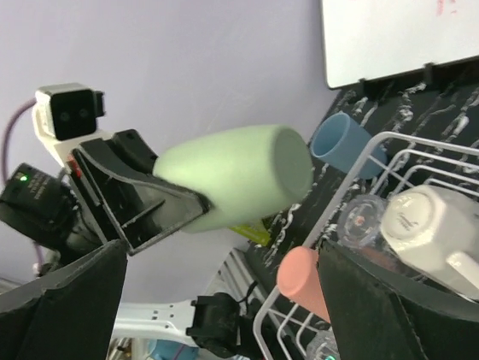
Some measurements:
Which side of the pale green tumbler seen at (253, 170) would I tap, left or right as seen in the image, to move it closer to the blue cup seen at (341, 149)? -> Left.
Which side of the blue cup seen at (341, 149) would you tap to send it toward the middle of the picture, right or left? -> Right.
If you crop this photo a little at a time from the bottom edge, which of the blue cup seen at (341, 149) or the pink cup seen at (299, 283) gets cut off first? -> The pink cup.
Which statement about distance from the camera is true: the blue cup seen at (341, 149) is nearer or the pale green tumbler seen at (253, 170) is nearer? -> The pale green tumbler is nearer.
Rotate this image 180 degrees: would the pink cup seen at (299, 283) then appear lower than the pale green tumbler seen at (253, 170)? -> No.
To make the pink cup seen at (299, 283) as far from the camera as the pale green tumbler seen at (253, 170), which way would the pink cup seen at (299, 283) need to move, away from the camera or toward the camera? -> Toward the camera.
